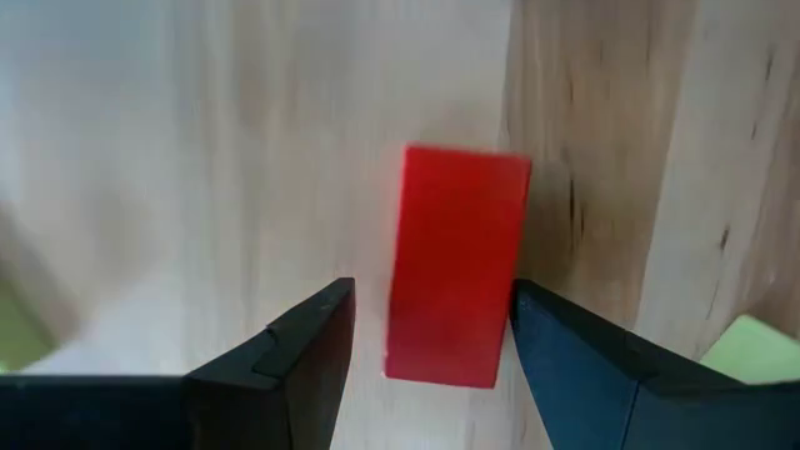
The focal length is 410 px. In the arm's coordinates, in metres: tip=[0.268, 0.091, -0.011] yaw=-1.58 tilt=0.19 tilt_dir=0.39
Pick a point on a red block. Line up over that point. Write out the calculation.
Red block: at (456, 264)
Where the gripper would land: (440, 299)
Gap right in the picture ≈ 0.004 m
Gap up in the picture ≈ 0.013 m
Picture right, in the arm's axes = (cos(yaw), sin(yaw)) = (cos(-1.58), sin(-1.58)) = (-0.009, -1.000)
Picture up, in the arm's axes = (-sin(yaw), cos(yaw)) = (1.000, -0.009)
Move = gap right × picture right + gap up × picture up = 0.004 × (-0.009, -1.000) + 0.013 × (1.000, -0.009) = (0.013, -0.004) m
Target = tip + move = (0.268, 0.091) + (0.013, -0.004) = (0.281, 0.087) m
Length of the move = √(0.013² + (-0.004)²) = 0.014 m
Lined up to begin with (within 0.02 m)? 0.014 < 0.02, so yes
